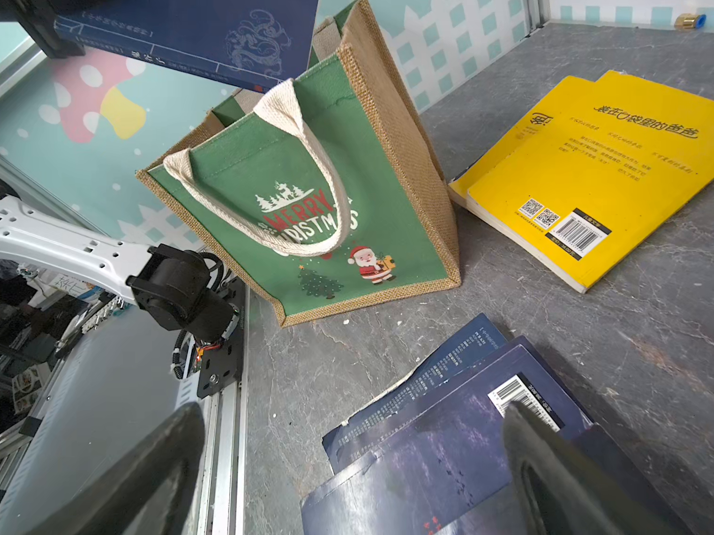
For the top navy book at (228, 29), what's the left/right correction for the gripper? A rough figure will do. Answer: left: 11 centimeters
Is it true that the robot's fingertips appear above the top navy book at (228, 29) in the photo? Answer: no
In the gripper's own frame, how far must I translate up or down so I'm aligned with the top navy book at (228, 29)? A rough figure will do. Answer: up: 12 centimeters
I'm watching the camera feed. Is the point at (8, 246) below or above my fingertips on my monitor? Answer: above
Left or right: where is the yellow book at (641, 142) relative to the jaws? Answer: right
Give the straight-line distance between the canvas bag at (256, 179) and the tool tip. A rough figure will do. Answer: 24 centimeters
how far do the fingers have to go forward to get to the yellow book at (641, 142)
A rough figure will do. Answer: 25 centimeters
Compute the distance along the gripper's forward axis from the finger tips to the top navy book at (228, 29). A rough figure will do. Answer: 24 centimeters
